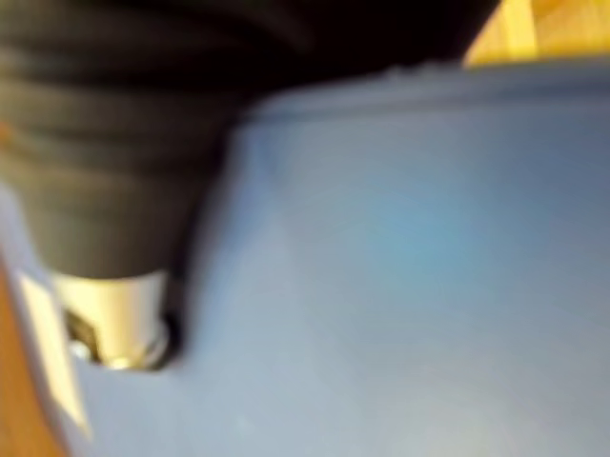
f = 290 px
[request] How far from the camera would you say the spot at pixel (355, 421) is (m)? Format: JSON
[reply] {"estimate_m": 0.151}
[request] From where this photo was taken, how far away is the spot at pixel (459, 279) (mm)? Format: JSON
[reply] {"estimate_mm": 109}
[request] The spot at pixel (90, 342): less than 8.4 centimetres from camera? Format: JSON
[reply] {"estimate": false}
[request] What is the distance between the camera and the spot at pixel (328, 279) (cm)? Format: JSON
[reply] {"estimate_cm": 14.0}
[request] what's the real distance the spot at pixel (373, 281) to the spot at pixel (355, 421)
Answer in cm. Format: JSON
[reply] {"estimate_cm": 8.0}
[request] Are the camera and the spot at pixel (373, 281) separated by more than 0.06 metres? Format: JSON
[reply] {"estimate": true}
